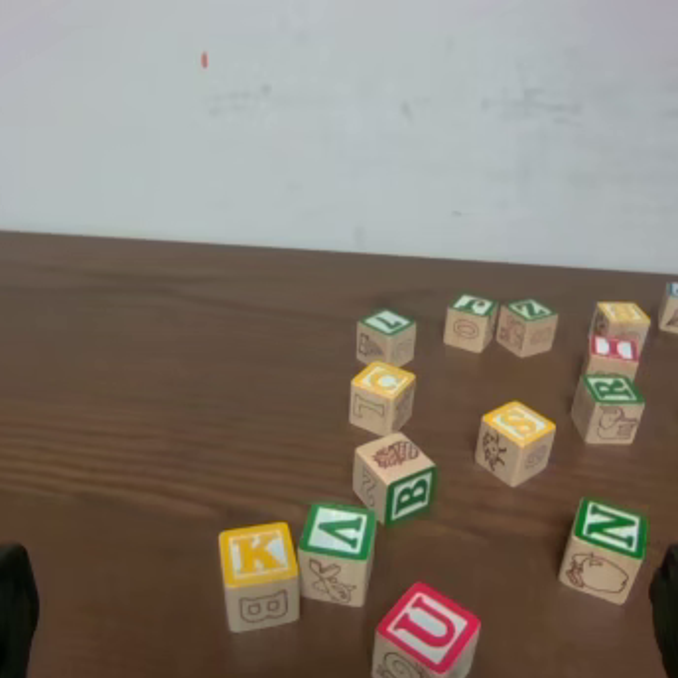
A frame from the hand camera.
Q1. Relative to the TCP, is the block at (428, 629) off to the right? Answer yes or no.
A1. Yes.

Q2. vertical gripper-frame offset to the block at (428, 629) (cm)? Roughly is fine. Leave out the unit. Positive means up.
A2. -13

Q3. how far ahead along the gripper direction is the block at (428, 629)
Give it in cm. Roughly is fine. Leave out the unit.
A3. 10

